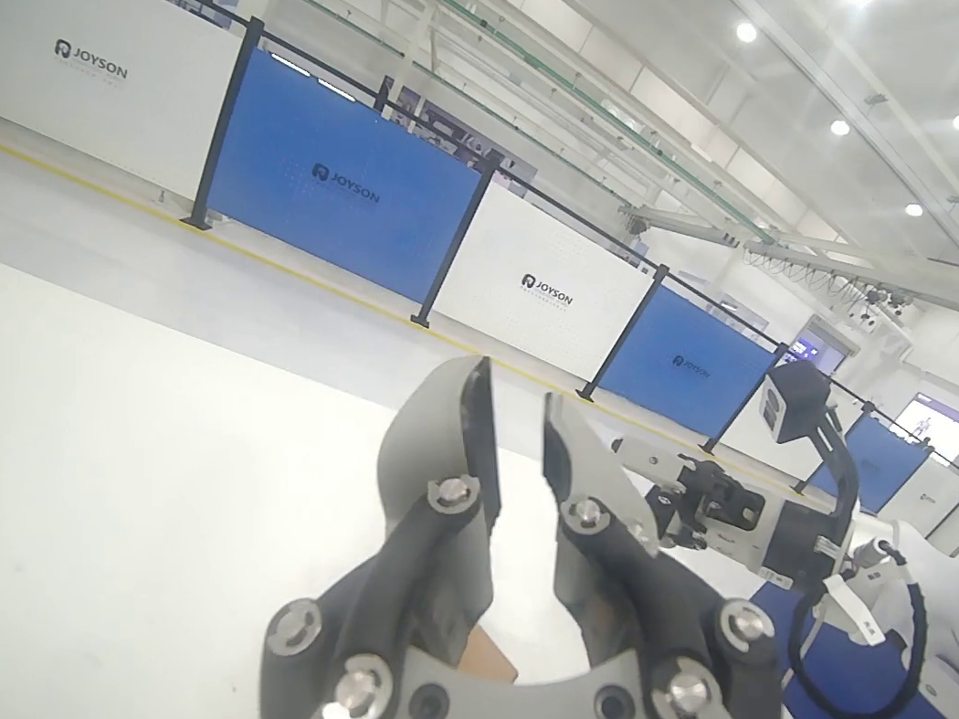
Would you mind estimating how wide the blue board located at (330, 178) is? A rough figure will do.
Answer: 1.0 meters
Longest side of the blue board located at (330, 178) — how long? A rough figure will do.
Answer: 1.4 meters
